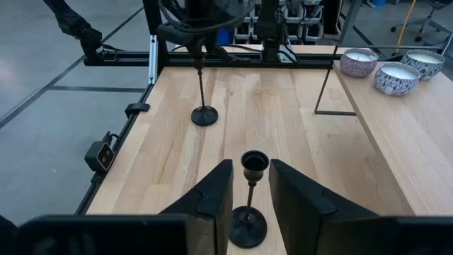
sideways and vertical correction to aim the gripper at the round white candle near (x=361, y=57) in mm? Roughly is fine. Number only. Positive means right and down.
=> [240, -33]
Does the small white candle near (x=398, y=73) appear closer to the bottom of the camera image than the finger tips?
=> no
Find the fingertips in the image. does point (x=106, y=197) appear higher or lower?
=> lower
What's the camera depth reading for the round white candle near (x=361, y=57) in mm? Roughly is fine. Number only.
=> 429
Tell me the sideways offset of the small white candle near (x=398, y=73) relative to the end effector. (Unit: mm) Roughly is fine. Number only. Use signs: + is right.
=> 282
